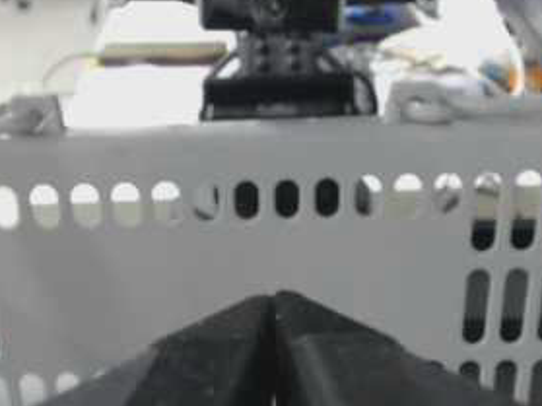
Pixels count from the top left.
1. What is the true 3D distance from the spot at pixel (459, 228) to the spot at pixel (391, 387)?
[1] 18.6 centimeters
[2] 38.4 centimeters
[2] 38.4 centimeters
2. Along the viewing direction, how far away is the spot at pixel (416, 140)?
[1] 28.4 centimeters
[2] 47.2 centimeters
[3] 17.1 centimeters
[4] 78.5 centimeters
[2] 47.2 centimeters
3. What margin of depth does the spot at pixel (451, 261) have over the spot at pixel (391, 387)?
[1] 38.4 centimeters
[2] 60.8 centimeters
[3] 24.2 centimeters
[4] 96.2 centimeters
[1] 38.4 centimeters
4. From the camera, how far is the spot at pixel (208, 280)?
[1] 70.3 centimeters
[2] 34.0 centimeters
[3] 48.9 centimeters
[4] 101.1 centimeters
[3] 48.9 centimeters
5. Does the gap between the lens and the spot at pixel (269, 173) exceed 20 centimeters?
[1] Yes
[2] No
[1] Yes
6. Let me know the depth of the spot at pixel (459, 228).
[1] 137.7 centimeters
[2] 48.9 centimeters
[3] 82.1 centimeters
[2] 48.9 centimeters
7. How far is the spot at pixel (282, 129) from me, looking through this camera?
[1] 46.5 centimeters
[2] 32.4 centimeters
[1] 46.5 centimeters
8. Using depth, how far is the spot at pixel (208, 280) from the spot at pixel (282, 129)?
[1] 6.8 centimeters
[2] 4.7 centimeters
[1] 6.8 centimeters
